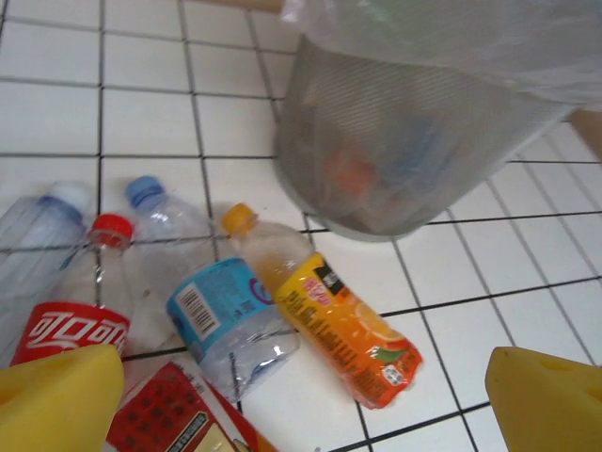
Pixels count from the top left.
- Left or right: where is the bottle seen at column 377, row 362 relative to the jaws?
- Right, no doubt.
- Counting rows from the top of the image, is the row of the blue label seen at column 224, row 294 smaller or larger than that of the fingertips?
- The row number is smaller for the blue label seen at column 224, row 294.
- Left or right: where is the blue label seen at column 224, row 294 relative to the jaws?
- Left, no doubt.
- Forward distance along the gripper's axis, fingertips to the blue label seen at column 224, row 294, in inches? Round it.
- About 5 inches along the axis.
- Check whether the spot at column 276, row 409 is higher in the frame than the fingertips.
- No.
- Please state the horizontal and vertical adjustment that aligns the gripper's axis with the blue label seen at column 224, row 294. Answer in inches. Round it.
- Move the gripper 2 inches to the left and 3 inches down.
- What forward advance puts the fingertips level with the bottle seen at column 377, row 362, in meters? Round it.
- Still 0.14 meters.
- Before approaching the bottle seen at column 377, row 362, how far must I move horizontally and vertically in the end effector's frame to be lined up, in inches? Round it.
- To line the gripper up with the bottle seen at column 377, row 362 in its own frame, it should move 2 inches to the right and 6 inches down.
